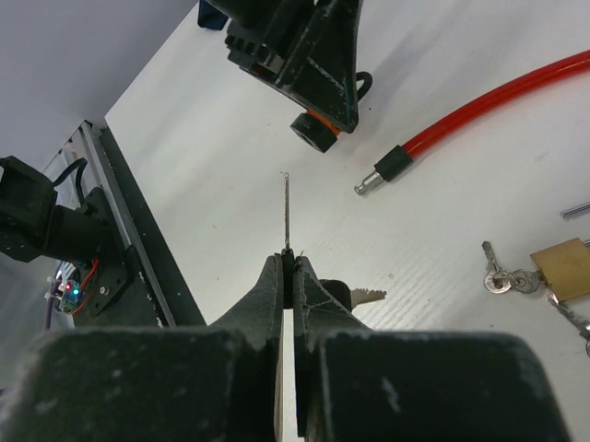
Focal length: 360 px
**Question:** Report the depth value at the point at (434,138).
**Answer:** about 26.6 centimetres

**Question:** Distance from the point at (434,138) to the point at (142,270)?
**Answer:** about 32.9 centimetres

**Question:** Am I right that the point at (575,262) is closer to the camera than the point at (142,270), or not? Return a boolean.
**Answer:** true

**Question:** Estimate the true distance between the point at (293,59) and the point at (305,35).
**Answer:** about 1.5 centimetres

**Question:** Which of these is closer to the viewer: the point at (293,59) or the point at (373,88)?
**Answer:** the point at (293,59)

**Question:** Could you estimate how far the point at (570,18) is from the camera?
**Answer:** about 25.6 centimetres

